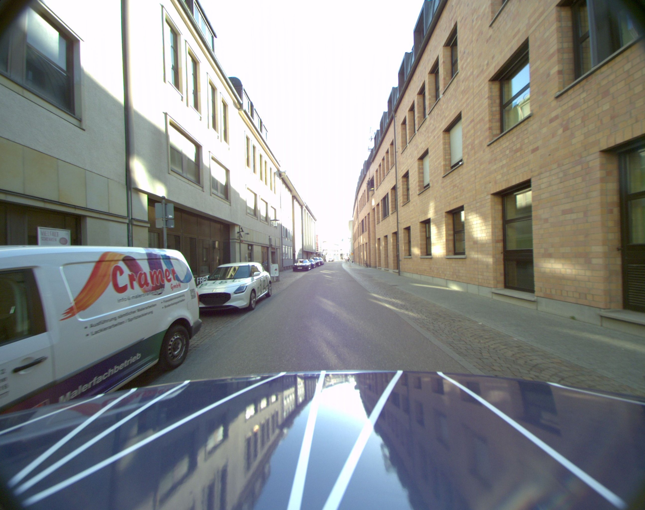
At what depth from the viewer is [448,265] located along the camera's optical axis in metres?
10.3

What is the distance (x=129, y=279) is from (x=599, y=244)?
811 cm

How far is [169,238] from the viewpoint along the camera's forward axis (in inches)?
368

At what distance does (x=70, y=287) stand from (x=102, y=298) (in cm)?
29

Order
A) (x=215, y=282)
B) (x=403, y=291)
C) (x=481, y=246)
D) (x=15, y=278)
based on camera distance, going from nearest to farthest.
(x=15, y=278) → (x=215, y=282) → (x=481, y=246) → (x=403, y=291)

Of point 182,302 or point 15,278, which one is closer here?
point 15,278

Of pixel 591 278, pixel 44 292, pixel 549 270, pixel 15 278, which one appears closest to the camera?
pixel 15 278

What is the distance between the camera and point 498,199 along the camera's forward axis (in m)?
7.44

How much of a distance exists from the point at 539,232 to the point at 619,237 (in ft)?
4.69

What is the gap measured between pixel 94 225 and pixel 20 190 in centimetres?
154

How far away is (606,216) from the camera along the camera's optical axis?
4.44 metres

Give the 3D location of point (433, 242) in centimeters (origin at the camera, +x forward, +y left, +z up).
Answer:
(1173, -570, 80)

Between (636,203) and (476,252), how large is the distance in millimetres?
4116

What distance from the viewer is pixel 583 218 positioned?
4765 millimetres

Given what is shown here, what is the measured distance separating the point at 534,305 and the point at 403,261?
10.7 m

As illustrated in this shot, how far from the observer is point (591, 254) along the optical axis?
4.65 m

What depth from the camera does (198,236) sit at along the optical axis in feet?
37.4

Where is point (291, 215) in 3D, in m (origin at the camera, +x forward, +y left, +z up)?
(33.04, 4.71, 6.15)

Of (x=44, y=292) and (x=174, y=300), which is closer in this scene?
(x=44, y=292)

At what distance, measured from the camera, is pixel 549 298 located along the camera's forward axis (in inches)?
219

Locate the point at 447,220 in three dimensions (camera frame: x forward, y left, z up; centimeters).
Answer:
(1043, -567, 170)

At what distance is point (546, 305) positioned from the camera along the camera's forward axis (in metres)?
5.66

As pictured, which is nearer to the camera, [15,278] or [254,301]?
[15,278]
